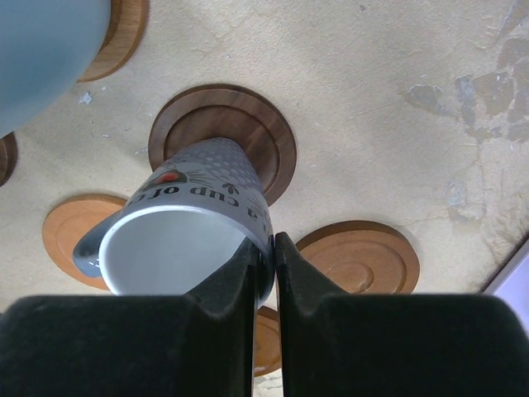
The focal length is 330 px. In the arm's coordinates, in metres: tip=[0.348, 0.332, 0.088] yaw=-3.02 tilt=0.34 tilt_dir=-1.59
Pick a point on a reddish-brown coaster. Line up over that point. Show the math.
Reddish-brown coaster: at (216, 111)
Spot straight below the gripper: (267, 237)
Gap right in the image ≈ -0.026 m
Gap up in the image ≈ 0.040 m
Image right, in the arm's axes = (cos(yaw), sin(yaw)) = (cos(-3.02), sin(-3.02)) = (-0.993, -0.121)
Image up, in the arm's axes = (-sin(yaw), cos(yaw)) = (0.121, -0.993)
Move = gap right × image right + gap up × image up = -0.026 × (-0.993, -0.121) + 0.040 × (0.121, -0.993) = (0.031, -0.037) m
New position = tip + move = (0.348, 0.332) + (0.031, -0.037) = (0.379, 0.295) m
Length of the move = √(0.031² + (-0.037)²) = 0.048 m
Lined up before the move (within 0.02 m)? 0.048 ≥ 0.02, so no
